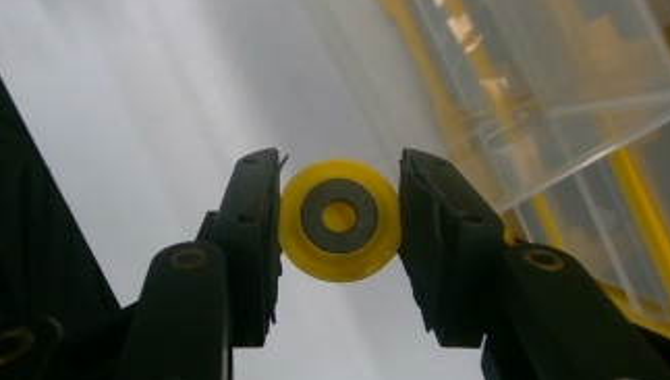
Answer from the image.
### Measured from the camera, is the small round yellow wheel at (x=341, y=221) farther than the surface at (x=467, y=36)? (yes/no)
no

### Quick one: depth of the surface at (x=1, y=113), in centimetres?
43.2

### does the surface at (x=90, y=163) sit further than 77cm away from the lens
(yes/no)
no

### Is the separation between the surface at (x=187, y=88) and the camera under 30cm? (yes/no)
no

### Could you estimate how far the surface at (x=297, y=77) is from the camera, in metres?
0.407

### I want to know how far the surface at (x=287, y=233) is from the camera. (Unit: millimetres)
91

